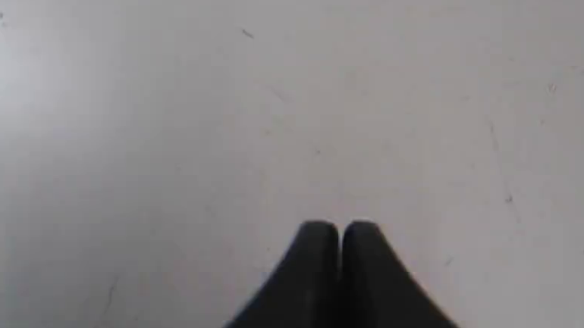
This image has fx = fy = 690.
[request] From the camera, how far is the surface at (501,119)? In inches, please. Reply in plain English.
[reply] The camera is separated from the surface at (501,119) by 12.2 in.
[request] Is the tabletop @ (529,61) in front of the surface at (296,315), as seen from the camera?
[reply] No.
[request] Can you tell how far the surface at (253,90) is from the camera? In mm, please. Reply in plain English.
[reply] The surface at (253,90) has a depth from the camera of 329 mm.
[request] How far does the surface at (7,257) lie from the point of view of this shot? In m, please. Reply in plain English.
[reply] The surface at (7,257) has a depth from the camera of 0.313 m.
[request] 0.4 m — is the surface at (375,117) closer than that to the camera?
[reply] Yes.
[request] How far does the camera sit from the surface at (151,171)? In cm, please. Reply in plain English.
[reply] The z-distance from the camera to the surface at (151,171) is 32.0 cm.
